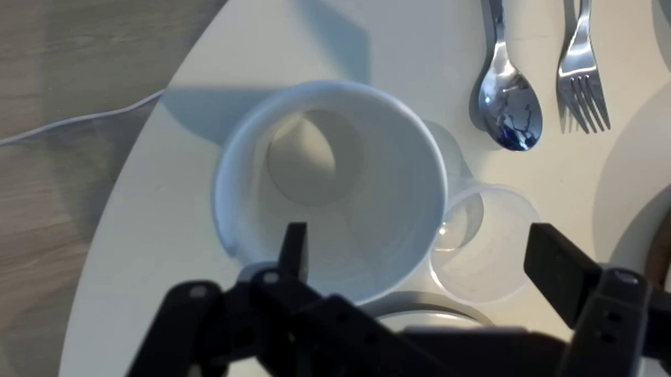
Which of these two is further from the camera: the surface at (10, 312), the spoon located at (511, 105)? the surface at (10, 312)
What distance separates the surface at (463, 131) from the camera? roughly 27.5 cm
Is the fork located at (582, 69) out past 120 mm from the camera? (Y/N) Y
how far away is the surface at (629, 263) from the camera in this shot roughly 31.1 cm
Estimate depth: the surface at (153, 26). roughly 95.3 cm
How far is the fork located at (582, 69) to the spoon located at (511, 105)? roughly 6.1 cm
